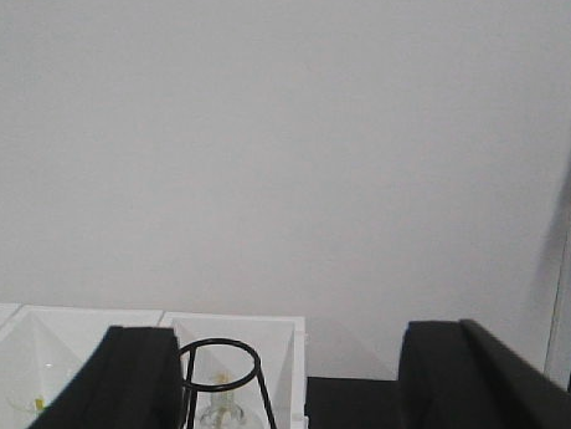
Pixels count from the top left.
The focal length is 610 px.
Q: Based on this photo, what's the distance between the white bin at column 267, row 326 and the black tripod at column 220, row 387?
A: approximately 0.16 m
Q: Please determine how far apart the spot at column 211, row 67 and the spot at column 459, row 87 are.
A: approximately 0.27 m
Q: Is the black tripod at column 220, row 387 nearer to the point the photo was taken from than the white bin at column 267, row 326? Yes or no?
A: yes
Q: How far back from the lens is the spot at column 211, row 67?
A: approximately 0.66 m
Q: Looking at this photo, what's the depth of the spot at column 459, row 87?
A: approximately 0.66 m
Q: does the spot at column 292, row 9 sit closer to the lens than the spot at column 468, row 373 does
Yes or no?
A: no
